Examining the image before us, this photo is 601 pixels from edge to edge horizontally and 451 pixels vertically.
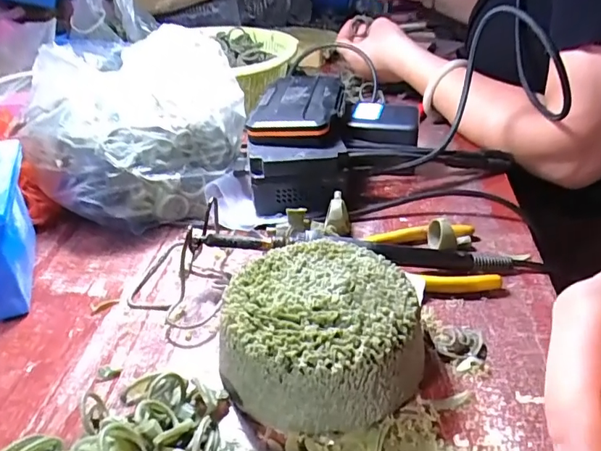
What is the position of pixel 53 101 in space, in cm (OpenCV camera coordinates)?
(-20.8, -10.4, 41.2)

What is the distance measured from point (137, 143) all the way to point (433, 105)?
1.079ft

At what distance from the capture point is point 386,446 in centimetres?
22.2

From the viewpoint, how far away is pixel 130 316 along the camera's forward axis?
0.310 m

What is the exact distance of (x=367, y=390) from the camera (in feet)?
0.739

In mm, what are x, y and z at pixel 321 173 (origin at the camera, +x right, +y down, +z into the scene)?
(17, -41, 384)

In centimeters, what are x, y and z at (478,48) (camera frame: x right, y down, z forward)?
(15.6, -15.6, 42.9)

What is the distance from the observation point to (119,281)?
342 millimetres

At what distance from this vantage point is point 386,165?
416mm

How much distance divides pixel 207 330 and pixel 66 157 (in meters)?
0.188

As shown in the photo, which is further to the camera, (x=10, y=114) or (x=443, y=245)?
(x=10, y=114)

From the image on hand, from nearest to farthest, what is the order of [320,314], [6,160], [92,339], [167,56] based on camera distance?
[320,314]
[92,339]
[6,160]
[167,56]

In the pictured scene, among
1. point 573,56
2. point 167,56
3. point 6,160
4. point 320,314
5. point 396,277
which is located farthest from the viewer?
point 167,56

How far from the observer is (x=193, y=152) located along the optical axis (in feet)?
1.308

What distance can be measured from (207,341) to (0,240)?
0.445ft

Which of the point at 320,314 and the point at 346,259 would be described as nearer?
the point at 320,314

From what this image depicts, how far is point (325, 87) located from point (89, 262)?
249 millimetres

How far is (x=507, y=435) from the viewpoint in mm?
229

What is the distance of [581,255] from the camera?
0.614 metres

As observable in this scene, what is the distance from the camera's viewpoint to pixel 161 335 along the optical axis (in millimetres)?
294

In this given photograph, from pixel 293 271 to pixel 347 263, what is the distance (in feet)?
0.104

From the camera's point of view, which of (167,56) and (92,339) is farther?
(167,56)
